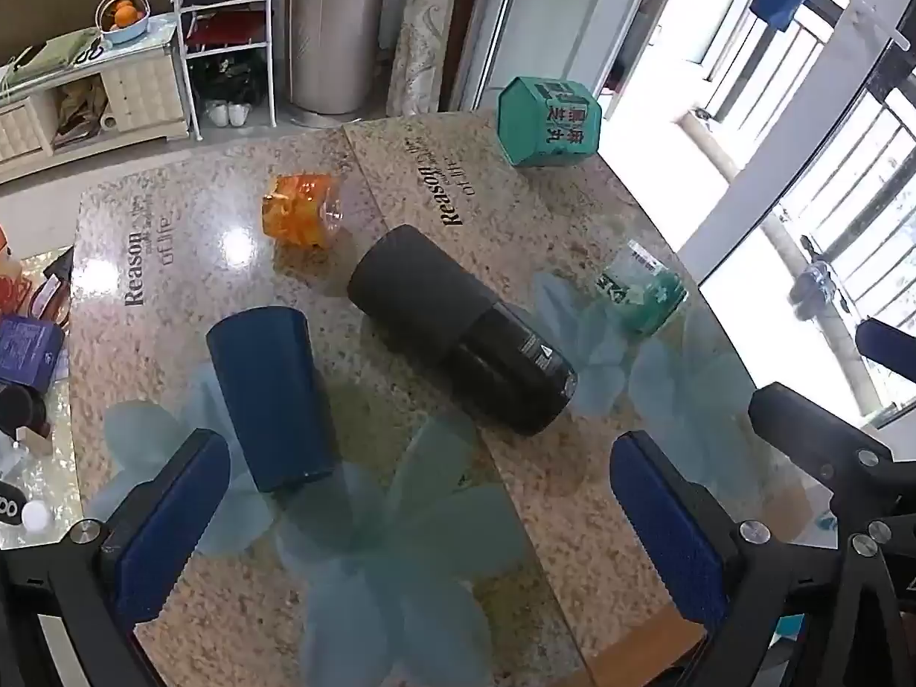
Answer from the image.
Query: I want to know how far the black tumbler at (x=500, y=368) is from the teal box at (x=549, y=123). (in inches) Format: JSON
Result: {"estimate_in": 11.4}
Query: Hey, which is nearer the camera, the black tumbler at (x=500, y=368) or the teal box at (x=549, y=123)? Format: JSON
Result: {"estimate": "black tumbler"}
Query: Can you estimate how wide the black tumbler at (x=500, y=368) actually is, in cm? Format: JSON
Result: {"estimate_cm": 6.9}
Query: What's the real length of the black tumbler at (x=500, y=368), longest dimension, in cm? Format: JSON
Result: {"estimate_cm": 17.7}
